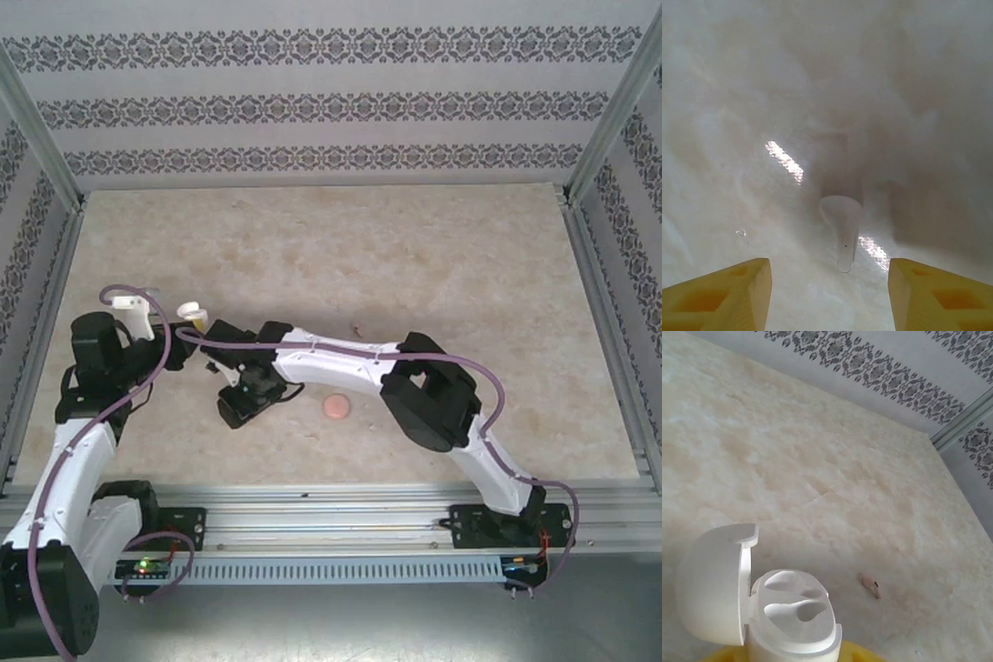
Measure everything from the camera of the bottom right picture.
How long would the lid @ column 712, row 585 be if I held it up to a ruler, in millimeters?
around 26 millimeters

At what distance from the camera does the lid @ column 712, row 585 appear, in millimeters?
around 68 millimeters

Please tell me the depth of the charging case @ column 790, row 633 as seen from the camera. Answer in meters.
around 0.07 meters

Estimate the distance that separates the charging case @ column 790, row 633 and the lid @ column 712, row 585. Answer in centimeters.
around 2 centimeters

